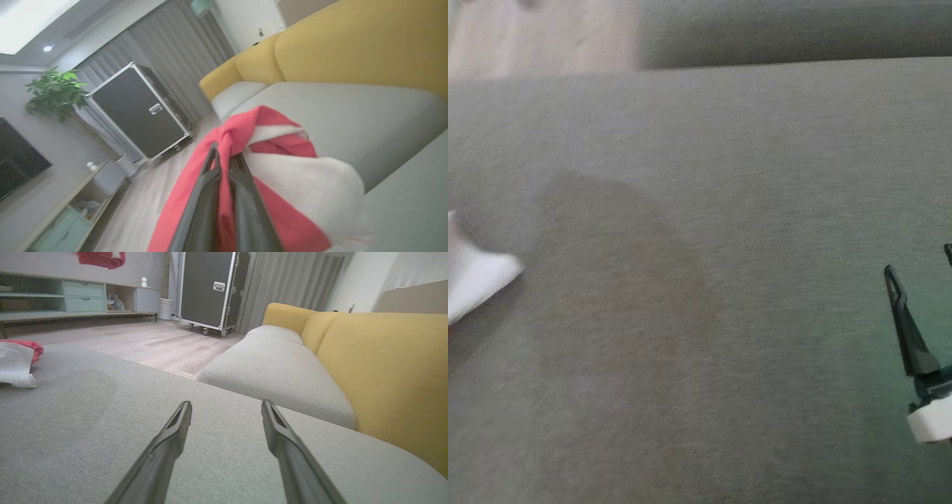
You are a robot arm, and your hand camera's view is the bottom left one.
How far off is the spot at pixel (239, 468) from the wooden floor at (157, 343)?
197.4 centimeters.

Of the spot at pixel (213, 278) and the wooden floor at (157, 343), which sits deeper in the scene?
The spot at pixel (213, 278).

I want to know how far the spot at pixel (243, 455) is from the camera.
24.2 centimeters.

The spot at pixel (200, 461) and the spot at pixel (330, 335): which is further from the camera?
The spot at pixel (330, 335).

